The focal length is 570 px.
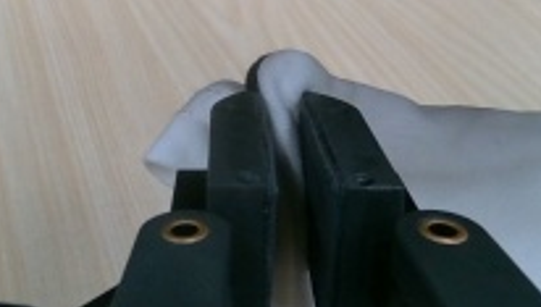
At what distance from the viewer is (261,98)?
0.337 feet

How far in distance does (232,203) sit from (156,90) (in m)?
0.199

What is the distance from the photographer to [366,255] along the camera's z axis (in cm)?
7.9

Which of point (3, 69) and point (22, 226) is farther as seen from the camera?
point (3, 69)

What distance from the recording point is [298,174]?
0.309ft

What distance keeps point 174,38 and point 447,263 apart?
24.6cm

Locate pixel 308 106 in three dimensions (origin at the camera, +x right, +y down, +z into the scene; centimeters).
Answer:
(0.6, -0.8, 9.9)

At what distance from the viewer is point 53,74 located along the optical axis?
261mm

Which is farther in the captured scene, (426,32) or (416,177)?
(426,32)

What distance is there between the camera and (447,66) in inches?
12.24

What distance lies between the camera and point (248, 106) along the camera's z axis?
0.318 ft

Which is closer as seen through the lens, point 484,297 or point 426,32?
point 484,297

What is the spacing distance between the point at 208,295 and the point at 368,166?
0.032 metres

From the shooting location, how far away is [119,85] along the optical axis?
0.264m

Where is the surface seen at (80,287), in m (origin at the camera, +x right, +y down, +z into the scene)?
(-0.067, 0.047, 0.201)

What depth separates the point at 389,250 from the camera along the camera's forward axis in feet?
0.259

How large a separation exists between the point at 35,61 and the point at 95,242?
0.105m
